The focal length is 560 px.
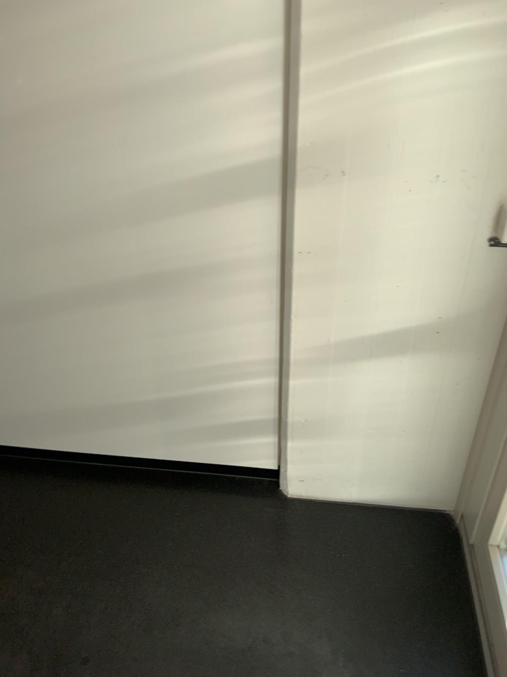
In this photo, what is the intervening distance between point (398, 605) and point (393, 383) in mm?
593

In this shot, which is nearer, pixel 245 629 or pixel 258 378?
pixel 245 629

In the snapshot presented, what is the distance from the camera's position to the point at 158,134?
128cm

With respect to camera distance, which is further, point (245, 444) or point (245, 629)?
point (245, 444)

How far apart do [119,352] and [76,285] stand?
23 centimetres

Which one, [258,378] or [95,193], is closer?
[95,193]

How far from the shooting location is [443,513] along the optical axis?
175 cm

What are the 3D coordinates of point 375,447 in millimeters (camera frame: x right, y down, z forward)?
(355, 325, 1651)

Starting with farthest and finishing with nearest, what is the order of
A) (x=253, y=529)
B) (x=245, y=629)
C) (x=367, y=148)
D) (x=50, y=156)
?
1. (x=253, y=529)
2. (x=245, y=629)
3. (x=50, y=156)
4. (x=367, y=148)

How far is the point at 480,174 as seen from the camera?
1191mm

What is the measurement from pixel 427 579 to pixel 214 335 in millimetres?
905

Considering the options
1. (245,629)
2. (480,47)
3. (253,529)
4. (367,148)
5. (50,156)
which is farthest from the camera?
(253,529)

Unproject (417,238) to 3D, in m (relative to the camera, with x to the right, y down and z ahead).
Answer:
(0.37, -0.23, 1.29)

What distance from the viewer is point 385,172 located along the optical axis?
122 cm

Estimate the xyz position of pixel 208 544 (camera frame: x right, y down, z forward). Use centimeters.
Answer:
(-14, 62, 167)

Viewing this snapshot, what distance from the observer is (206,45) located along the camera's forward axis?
116cm

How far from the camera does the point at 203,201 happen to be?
1356mm

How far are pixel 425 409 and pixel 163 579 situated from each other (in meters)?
0.87

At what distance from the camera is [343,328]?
1.44m

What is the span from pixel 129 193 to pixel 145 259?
7.0 inches

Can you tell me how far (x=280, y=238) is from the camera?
1386mm

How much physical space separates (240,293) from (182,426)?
53cm

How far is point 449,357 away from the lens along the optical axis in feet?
4.75
